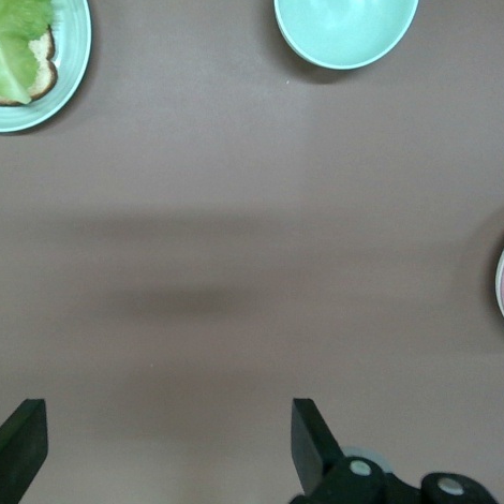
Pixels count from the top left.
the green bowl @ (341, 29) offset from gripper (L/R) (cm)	right 15.6
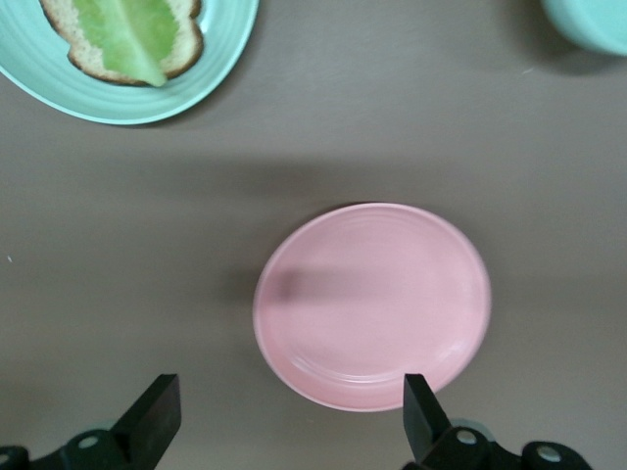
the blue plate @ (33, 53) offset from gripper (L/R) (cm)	left 18.3
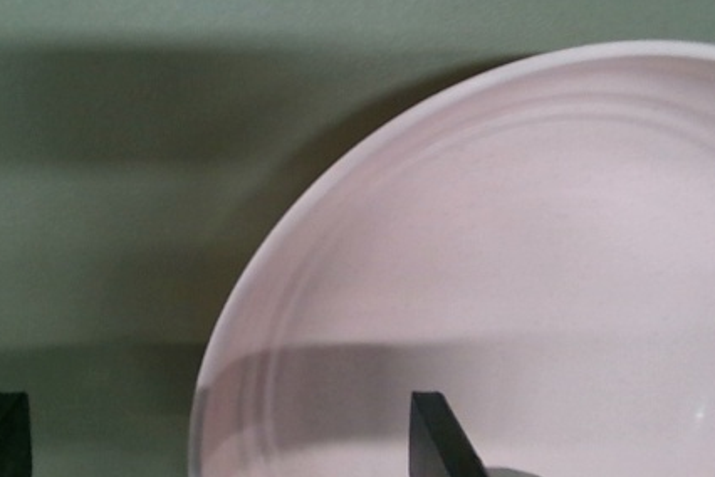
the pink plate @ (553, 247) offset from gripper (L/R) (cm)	right 8.7
